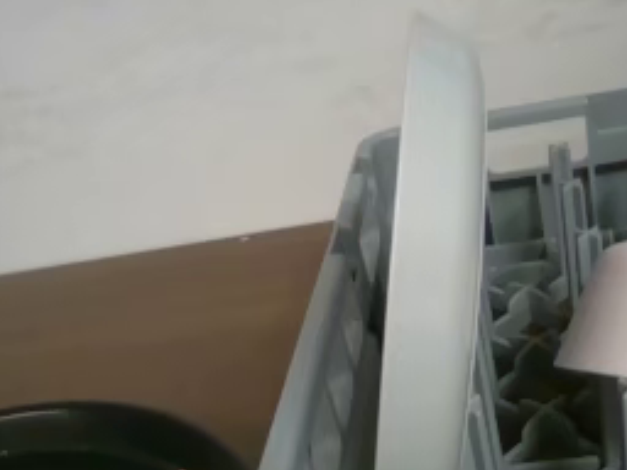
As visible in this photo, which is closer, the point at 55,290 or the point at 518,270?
the point at 518,270

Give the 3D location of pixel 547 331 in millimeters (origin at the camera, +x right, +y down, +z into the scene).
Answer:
(124, 51, 409)

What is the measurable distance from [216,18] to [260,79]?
0.173 ft

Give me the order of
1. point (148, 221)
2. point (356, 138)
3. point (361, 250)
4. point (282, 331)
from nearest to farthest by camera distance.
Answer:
point (361, 250)
point (282, 331)
point (356, 138)
point (148, 221)

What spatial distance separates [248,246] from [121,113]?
0.140 metres

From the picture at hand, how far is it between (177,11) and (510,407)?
0.390 meters

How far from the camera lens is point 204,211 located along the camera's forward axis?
2.174 feet

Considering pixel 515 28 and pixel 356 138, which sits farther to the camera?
pixel 356 138

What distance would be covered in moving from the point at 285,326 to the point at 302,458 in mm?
276

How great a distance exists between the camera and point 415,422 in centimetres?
18.7

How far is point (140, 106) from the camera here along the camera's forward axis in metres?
0.631

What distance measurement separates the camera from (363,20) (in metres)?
0.582

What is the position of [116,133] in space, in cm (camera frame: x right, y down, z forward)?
(-15.1, -7.8, 64.4)

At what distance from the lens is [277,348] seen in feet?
1.608

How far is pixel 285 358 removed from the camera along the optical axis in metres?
0.479

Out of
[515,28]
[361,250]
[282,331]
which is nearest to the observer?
[361,250]

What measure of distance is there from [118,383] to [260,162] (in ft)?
0.711

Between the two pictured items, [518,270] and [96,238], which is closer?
[518,270]

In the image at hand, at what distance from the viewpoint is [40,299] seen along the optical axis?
64.3 centimetres

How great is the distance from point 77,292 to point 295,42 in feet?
0.841

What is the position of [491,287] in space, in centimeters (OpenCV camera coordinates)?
(10.6, 3.1, 46.3)

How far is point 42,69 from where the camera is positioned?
24.78 inches

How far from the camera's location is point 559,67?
1.892ft
